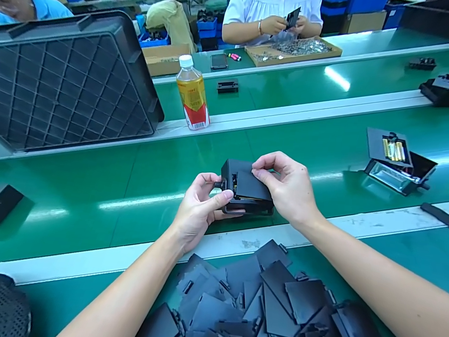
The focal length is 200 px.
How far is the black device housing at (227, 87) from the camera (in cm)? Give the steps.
Edge pixels: (217, 88), (238, 86)
Actual span across the line of sight ~ 8.1 cm
Apparent span = sqrt((238 - 217)**2 + (88 - 86)**2) = 21 px
Depth = focal length * actual span / apparent span = 200 * 8.1 / 21 = 77.1 cm
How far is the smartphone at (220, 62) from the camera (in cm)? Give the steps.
Edge pixels: (211, 61), (227, 61)
Actual span across the line of sight ~ 7.6 cm
Apparent span = 227 - 211 = 16 px
Depth = focal length * actual span / apparent span = 200 * 7.6 / 16 = 95.0 cm
